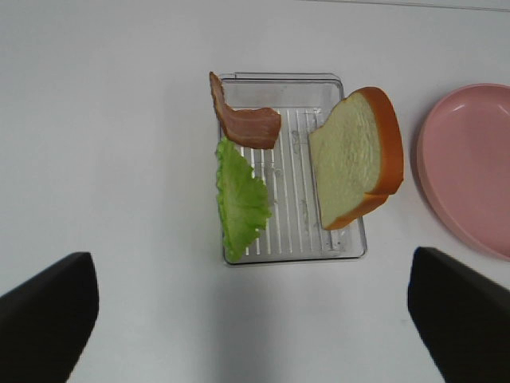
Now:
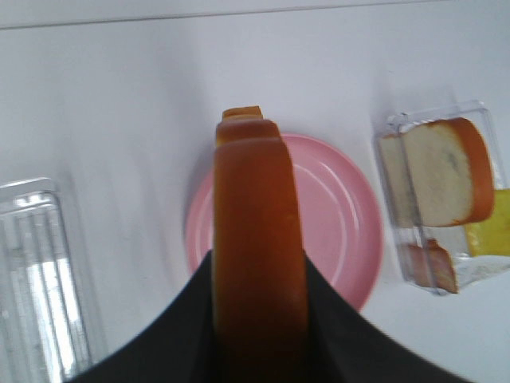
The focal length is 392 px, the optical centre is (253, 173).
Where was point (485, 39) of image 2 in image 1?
out of view
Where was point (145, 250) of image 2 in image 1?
hidden
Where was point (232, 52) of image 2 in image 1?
[451, 32]
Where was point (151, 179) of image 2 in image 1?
hidden
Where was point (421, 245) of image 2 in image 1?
out of view
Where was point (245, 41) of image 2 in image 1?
[462, 26]
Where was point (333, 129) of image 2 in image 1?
out of view
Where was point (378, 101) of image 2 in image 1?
out of view
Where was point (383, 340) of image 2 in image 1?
on the gripper
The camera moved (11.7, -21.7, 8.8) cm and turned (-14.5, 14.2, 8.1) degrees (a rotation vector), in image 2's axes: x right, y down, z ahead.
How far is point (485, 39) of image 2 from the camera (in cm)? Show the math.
Match in image 1: out of view, so can't triangulate
Depth: about 53.8 cm
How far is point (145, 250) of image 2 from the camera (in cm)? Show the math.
Match in image 1: hidden, so can't triangulate
Depth: about 35.9 cm
